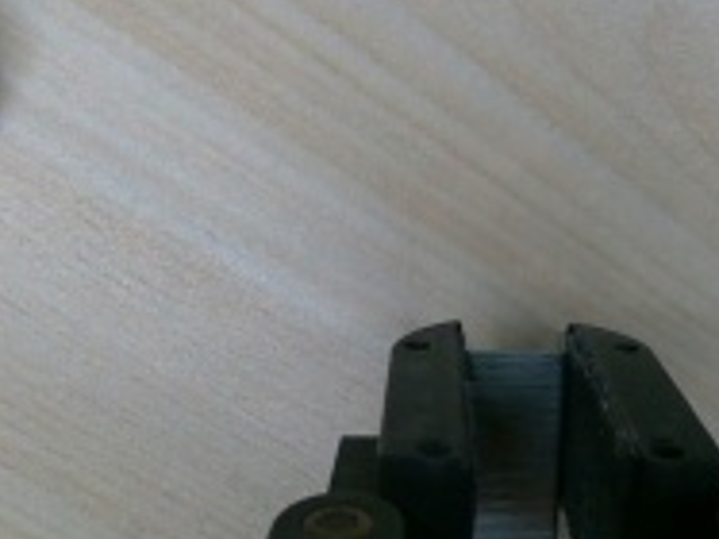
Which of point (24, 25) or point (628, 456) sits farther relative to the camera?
point (24, 25)

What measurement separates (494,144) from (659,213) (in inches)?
0.94

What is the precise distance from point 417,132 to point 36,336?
0.204ft

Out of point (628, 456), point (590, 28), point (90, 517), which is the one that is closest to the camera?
point (628, 456)

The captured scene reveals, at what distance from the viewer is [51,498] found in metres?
0.129

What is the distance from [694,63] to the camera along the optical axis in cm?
10.6

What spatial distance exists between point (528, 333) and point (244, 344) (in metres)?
0.040

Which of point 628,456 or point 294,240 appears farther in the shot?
point 294,240

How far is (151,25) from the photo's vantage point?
0.115 metres

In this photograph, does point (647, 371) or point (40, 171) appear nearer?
point (647, 371)

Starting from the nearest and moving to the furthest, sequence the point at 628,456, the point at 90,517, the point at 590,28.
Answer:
the point at 628,456, the point at 590,28, the point at 90,517

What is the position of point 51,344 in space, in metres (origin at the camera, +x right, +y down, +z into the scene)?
(-0.044, 0.011, 0.124)

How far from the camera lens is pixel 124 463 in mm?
126

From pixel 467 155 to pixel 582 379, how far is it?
38 mm

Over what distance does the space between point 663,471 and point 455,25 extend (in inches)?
2.54

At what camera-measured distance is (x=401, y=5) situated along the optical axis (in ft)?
0.360

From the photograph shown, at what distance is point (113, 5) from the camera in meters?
0.115

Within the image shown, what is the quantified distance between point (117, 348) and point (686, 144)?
0.275 ft

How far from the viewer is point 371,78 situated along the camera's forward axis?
0.367 ft

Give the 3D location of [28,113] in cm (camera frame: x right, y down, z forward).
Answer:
(-4.4, -2.1, 11.9)

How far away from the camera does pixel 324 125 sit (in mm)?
114

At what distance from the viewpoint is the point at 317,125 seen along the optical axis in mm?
114

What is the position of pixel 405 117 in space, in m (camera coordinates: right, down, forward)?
(0.006, -0.020, 0.112)
